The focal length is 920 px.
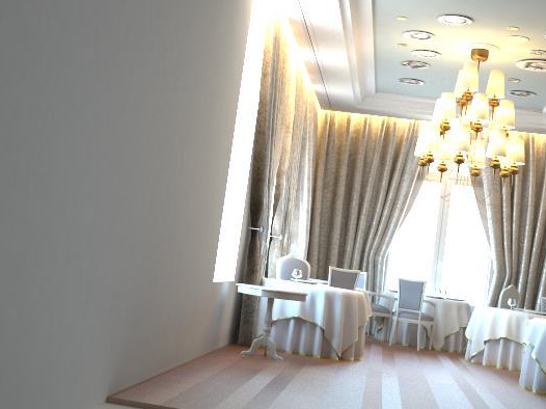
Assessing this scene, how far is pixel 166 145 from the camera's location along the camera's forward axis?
7047mm

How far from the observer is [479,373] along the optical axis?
12301 millimetres

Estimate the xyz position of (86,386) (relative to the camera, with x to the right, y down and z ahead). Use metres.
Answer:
(-1.18, 1.15, 5.86)

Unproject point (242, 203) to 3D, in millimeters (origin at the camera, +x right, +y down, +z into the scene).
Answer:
(-374, -9, 11205)

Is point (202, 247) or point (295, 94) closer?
point (202, 247)

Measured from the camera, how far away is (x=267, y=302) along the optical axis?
11514mm

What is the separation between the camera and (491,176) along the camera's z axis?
56.2 ft

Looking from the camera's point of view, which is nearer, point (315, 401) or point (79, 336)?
point (79, 336)

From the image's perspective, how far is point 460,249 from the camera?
23.9m

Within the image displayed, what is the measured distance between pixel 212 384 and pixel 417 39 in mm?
6551

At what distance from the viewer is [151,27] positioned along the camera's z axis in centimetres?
619

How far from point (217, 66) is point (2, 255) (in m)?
4.60

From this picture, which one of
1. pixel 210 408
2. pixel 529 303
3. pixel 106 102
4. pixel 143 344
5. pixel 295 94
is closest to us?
pixel 106 102

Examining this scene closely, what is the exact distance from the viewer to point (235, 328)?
11.7m

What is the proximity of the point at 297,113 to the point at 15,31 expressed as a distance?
10146 mm

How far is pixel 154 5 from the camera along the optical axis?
244 inches

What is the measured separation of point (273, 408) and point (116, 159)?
2300 millimetres

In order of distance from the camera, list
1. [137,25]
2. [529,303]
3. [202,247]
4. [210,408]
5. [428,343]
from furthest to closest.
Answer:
[529,303], [428,343], [202,247], [210,408], [137,25]

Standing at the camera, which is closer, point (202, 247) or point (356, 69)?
point (202, 247)

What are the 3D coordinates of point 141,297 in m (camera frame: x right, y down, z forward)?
(-0.98, 0.69, 6.92)

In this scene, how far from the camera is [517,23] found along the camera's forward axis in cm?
1117

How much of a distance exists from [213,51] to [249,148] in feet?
10.0

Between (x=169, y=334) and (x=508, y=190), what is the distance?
10.5 meters
